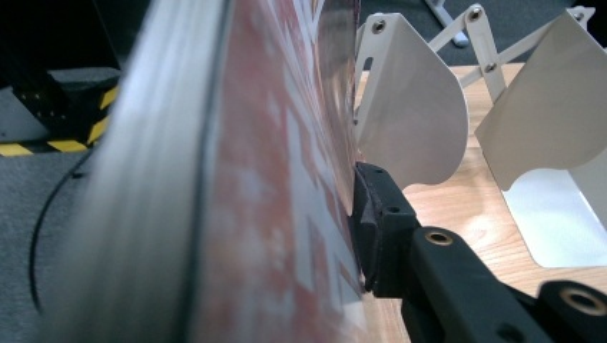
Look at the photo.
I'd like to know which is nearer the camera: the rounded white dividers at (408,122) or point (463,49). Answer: rounded white dividers at (408,122)
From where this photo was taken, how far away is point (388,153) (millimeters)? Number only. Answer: 256
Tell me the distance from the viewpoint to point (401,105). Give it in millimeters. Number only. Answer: 221
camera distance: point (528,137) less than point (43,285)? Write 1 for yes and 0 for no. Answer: 1
